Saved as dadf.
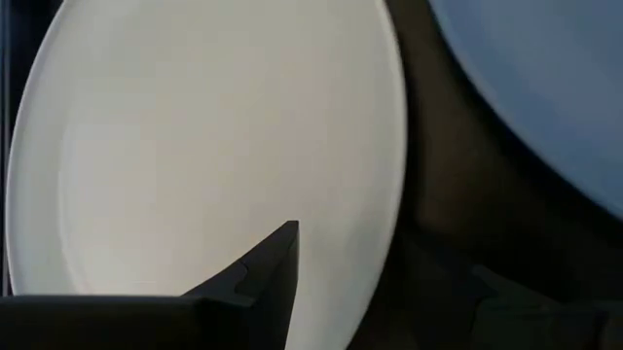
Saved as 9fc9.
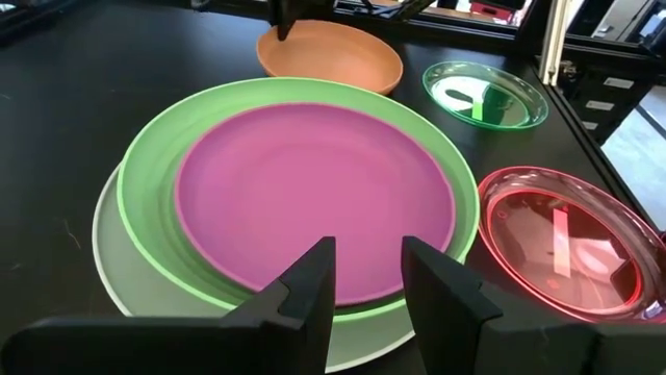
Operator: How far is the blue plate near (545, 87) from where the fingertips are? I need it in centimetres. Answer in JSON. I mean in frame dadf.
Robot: {"result_cm": 7.1}
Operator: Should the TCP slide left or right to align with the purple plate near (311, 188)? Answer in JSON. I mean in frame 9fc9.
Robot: {"result": "left"}
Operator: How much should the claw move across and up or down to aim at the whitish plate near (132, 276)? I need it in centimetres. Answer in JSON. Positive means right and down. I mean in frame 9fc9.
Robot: {"right_cm": -13.8, "down_cm": 6.6}
